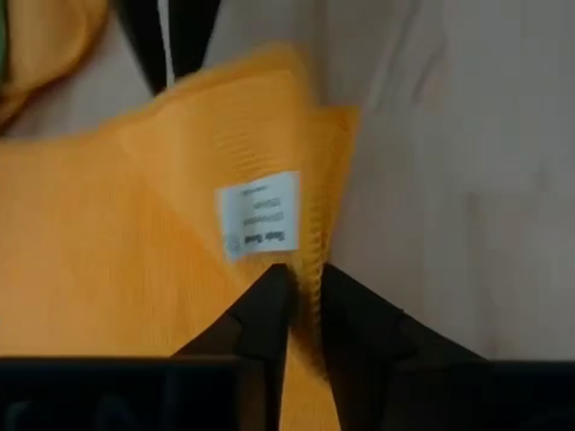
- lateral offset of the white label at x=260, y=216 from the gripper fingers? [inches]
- 0.5 in to the left
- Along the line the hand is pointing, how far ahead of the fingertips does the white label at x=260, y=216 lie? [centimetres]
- roughly 1.0 cm
